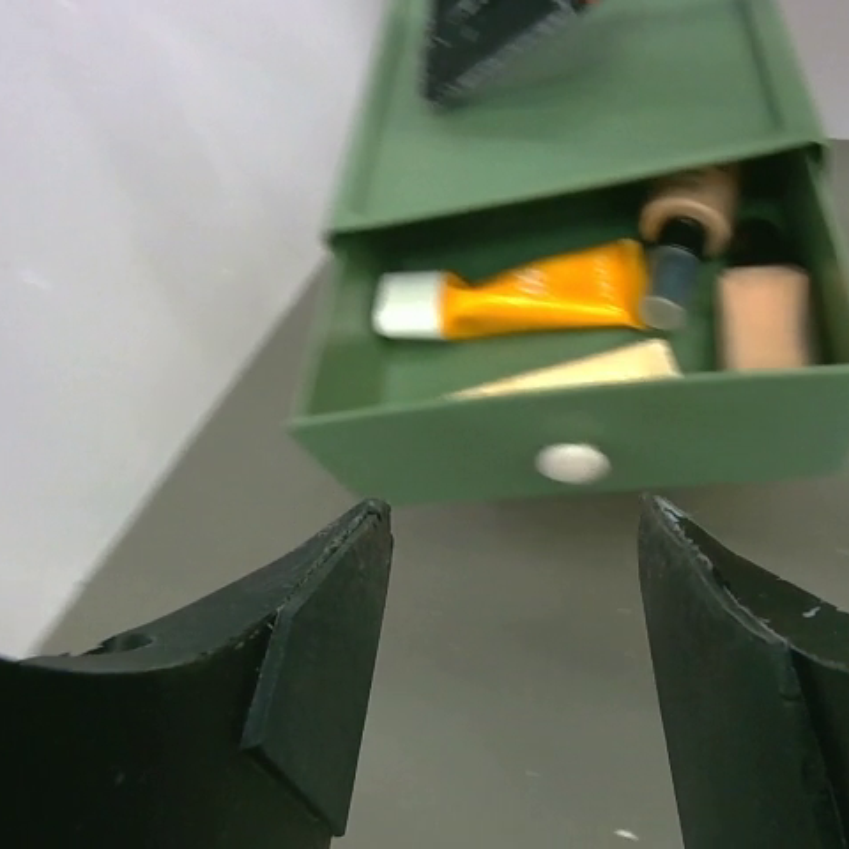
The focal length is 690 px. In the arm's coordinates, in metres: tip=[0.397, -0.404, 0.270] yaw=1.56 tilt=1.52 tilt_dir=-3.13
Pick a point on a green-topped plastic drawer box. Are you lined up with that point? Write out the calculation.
Green-topped plastic drawer box: at (651, 89)
Where the gripper would land if it went straight down: (646, 757)
Gap right in the picture ≈ 0.051 m
Gap up in the picture ≈ 0.198 m
Picture right, in the arm's axes = (cos(yaw), sin(yaw)) = (cos(1.56), sin(1.56)) = (0.011, 1.000)
Picture up, in the arm's axes = (-sin(yaw), cos(yaw)) = (-1.000, 0.011)
Move = gap right × picture right + gap up × picture up = 0.051 × (0.011, 1.000) + 0.198 × (-1.000, 0.011) = (-0.197, 0.053) m
Goal = tip + move = (0.397, -0.404) + (-0.197, 0.053) = (0.200, -0.351) m
Length of the move = √((-0.197)² + 0.053²) = 0.204 m
Lined up (within 0.02 m)? 0.204 ≥ 0.02, so no
